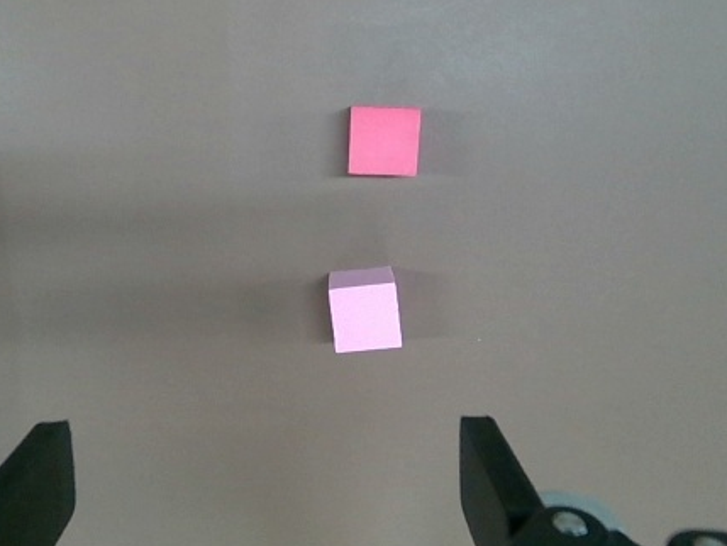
The gripper must shift which way to line up with the pink cube @ [365, 311], left or right? Reply in plain English. -> Should be right.
In the direction the gripper is pointing, how far off is the pink cube @ [365, 311], in m? No need to be exact. Reply in plain English. -> That'd be 0.42 m.
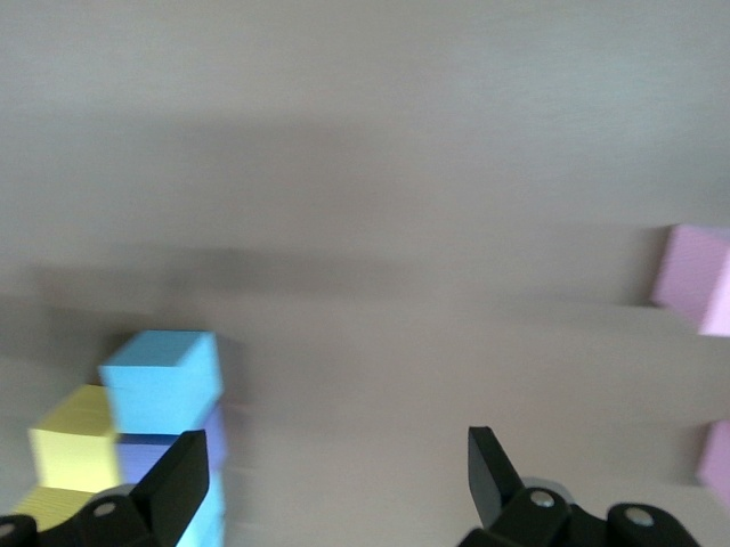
The gripper must shift which way to line up with the pink cube @ [692, 284], left or right? Reply in plain English. -> Should be right.
In the direction the gripper is pointing, how far off is the pink cube @ [692, 284], in m? No need to be exact. Reply in plain English. -> That'd be 0.14 m.
